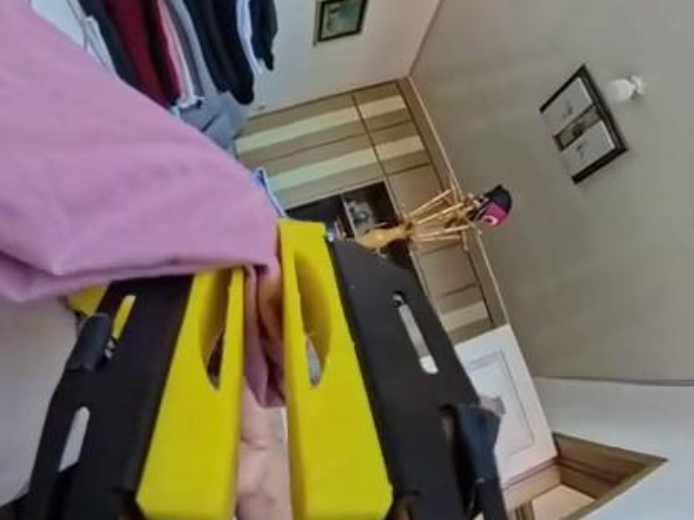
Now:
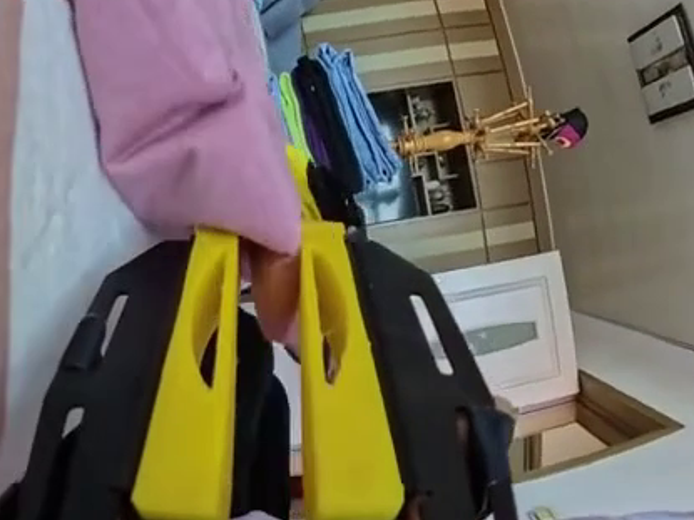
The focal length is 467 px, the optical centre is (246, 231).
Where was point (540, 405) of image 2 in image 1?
[523, 475]
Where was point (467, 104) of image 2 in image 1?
[400, 200]
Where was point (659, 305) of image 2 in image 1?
[620, 352]
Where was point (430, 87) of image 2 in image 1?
[364, 190]
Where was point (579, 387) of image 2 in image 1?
[556, 449]
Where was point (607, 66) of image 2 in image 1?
[526, 138]
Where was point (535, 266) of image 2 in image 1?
[490, 343]
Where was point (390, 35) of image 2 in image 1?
[320, 146]
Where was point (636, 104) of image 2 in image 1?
[558, 169]
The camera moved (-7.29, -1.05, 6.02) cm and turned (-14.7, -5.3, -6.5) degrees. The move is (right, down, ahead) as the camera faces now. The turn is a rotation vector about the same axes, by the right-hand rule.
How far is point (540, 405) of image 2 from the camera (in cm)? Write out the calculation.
Match in image 1: (523, 475)
Lens distortion: too large to triangulate
Depth by eye ≈ 255.5 cm
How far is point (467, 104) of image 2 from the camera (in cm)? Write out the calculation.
Match in image 1: (400, 200)
Lens distortion: too large to triangulate
Depth by eye ≈ 416.2 cm
